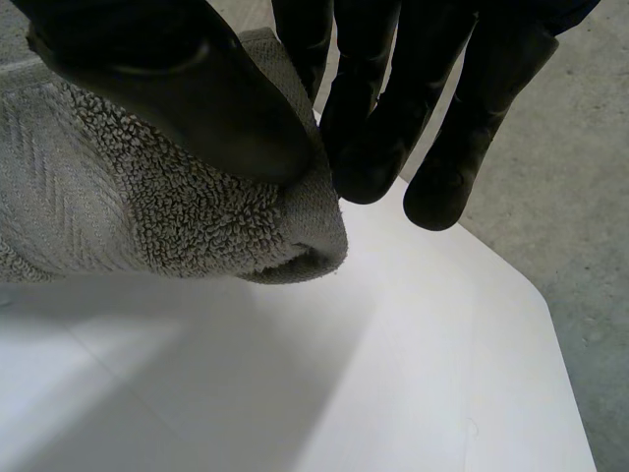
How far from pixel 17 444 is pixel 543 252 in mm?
645

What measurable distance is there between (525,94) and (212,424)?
570 mm

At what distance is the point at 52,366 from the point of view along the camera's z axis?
0.145m

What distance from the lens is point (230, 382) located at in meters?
0.181

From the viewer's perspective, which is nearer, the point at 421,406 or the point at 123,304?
the point at 123,304

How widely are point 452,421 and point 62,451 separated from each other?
217mm

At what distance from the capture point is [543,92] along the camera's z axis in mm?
523

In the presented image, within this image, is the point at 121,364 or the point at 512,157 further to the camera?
the point at 512,157

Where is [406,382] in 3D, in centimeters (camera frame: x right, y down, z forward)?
(6.2, 9.7, 25.0)

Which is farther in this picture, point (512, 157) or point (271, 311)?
point (512, 157)

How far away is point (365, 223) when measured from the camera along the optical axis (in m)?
0.399

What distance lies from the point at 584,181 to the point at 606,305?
19.4cm

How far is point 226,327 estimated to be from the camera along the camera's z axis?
0.667 ft

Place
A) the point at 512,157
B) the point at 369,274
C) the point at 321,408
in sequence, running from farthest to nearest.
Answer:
the point at 512,157
the point at 369,274
the point at 321,408

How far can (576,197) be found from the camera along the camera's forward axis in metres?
0.546

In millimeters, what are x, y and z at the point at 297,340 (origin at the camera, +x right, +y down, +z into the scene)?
(-8, 63, 225)

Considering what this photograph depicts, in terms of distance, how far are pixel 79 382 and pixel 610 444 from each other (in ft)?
2.679

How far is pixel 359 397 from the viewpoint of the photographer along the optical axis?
218 mm

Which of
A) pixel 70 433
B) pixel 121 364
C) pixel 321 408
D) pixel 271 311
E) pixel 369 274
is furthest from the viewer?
pixel 369 274

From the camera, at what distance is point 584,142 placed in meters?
0.522

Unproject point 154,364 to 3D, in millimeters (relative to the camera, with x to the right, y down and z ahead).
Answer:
(-68, 57, 167)

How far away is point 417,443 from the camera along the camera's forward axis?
0.217 m
